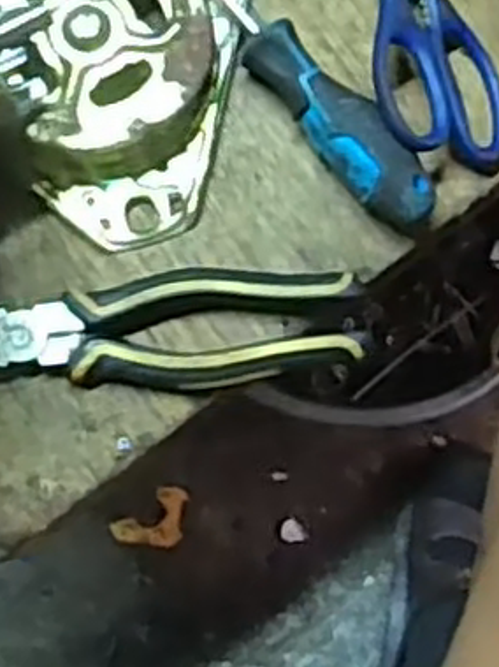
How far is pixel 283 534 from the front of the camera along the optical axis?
32.14 inches

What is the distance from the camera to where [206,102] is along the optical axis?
52.6 cm

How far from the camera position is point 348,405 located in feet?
2.519

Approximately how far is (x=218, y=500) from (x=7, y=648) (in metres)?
0.183

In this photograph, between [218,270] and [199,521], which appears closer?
[218,270]

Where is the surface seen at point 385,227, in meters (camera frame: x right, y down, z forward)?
(0.063, -0.049, 0.526)

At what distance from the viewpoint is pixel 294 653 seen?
2.650 feet

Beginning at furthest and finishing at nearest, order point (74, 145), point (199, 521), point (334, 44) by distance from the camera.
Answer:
point (199, 521)
point (334, 44)
point (74, 145)

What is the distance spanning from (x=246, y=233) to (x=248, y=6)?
11.2 cm

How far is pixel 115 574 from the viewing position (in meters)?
0.812

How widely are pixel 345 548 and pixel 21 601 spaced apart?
23.7 centimetres

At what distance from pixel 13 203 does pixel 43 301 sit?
0.052 meters

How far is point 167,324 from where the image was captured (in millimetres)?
517

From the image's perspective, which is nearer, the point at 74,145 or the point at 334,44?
the point at 74,145

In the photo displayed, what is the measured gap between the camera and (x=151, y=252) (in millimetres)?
522

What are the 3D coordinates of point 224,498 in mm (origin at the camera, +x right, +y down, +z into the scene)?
(-19, 119, 816)

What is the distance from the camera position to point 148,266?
0.523 m

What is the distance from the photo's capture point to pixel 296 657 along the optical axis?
2.650 feet

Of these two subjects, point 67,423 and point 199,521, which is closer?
point 67,423

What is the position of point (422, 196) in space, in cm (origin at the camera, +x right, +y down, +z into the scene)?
(7.7, -6.1, 50.4)

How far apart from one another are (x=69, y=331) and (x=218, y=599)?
0.366 meters

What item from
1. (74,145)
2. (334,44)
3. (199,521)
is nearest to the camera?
(74,145)

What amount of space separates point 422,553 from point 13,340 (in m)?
0.394
